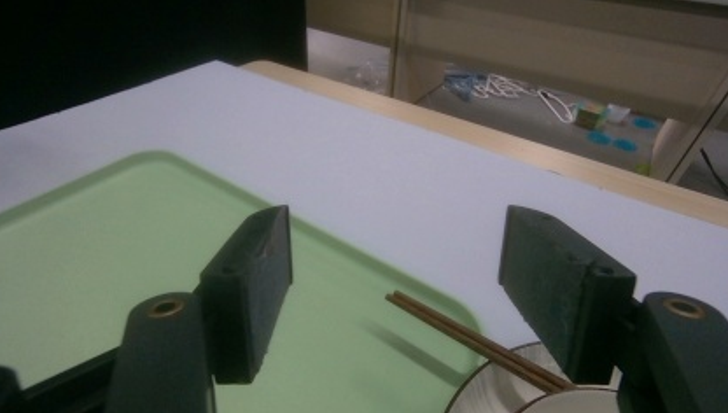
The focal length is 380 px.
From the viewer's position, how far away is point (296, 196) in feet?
1.135

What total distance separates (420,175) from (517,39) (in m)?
1.424

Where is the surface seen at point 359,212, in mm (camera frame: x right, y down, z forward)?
(-4, 5, 327)

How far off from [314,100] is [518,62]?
1343mm

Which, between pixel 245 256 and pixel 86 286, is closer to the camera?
pixel 245 256

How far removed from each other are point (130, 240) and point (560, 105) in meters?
2.358

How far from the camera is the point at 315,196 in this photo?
1.134 feet

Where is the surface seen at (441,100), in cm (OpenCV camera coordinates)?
(43.8, -59.5, 213.9)

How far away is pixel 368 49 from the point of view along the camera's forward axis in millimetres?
2660

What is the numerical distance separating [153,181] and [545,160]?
439 mm

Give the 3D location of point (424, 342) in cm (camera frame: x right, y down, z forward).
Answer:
(3.6, 8.2, 22.9)

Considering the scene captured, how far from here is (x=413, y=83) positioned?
2031 mm

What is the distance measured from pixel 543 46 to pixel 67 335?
1.672 m

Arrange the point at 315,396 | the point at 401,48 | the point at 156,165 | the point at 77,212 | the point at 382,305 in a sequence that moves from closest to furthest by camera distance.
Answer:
1. the point at 315,396
2. the point at 382,305
3. the point at 77,212
4. the point at 156,165
5. the point at 401,48

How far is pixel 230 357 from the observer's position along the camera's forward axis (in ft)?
0.230

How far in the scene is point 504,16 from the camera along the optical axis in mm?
1496

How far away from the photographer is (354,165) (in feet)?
1.261

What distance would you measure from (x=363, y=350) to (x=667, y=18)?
5.055 ft

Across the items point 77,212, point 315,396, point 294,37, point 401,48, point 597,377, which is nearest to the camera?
point 597,377

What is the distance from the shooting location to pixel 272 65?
66.4 cm

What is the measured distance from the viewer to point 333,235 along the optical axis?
290 millimetres

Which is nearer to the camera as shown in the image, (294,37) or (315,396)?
(315,396)
